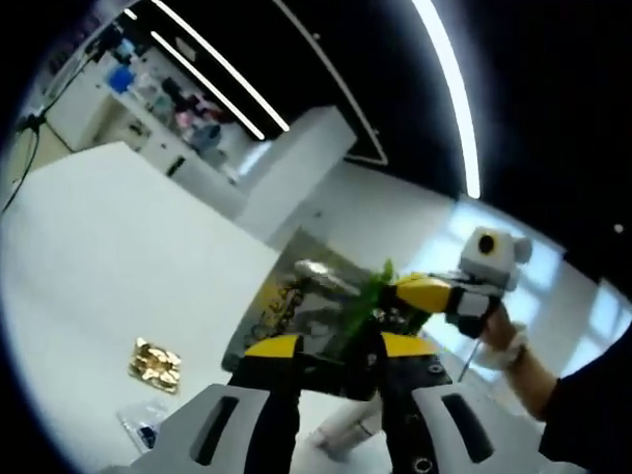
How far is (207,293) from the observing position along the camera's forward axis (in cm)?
40.8

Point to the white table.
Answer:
(104,256)

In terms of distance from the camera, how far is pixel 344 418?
207 millimetres

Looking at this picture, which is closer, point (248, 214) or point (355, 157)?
point (248, 214)

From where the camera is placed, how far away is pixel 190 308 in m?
0.322

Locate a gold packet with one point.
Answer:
[153, 360]

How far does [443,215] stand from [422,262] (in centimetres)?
71.1

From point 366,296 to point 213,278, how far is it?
45.0 centimetres

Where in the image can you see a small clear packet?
[145,430]

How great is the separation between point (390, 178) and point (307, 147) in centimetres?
133.7

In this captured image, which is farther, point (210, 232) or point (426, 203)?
point (426, 203)

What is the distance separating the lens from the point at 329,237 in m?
3.119

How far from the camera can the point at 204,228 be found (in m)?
0.721

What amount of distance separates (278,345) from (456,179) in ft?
10.683

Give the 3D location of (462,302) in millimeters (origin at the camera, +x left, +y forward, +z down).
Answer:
(-127, 156, 57)

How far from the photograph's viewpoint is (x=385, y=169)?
3.259 metres

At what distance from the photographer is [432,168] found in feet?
8.999

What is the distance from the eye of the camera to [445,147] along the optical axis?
89.20 inches

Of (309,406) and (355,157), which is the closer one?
(309,406)

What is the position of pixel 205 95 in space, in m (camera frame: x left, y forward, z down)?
(2.409, 3.558, -2.988)
